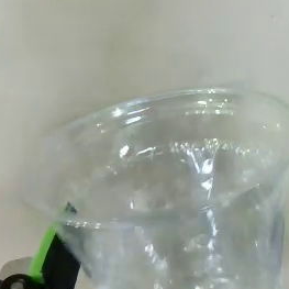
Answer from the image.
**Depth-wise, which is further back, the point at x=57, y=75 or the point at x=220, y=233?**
The point at x=57, y=75.

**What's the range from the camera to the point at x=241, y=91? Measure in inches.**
Its depth is about 6.4 inches.

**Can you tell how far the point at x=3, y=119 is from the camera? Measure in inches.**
Approximately 6.8 inches.

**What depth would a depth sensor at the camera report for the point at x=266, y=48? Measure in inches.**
Maybe 6.3 inches.

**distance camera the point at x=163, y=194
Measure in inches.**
6.1 inches.

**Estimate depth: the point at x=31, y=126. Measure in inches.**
I'd estimate 6.8 inches.

